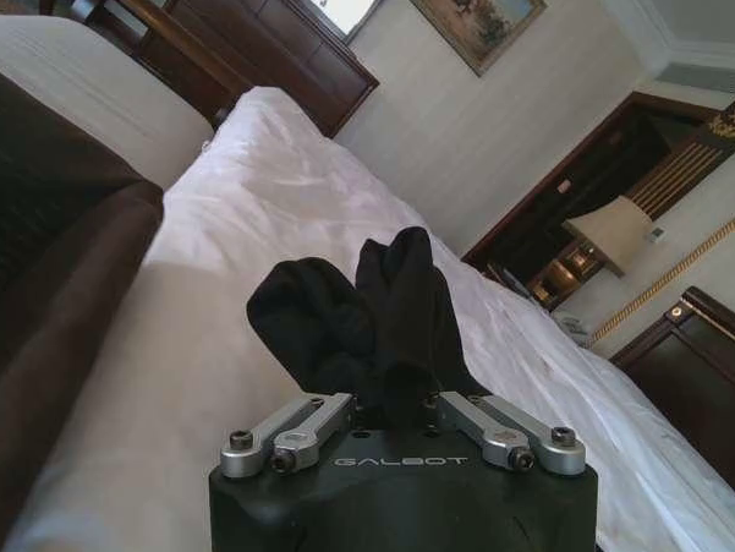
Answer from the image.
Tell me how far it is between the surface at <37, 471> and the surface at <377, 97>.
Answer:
3.45 m
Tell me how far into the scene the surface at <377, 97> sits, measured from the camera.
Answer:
3.36 m
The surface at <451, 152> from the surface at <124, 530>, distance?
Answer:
3.64 m
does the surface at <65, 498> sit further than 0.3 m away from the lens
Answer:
No
